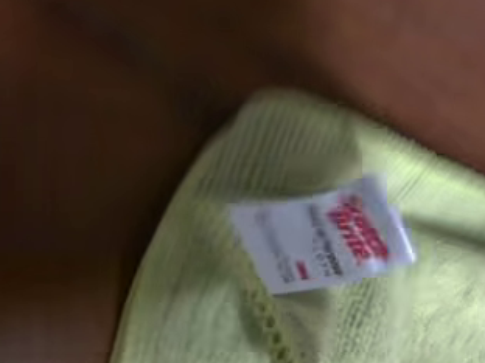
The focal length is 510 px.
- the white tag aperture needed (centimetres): 2.5
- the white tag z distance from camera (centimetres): 13.3
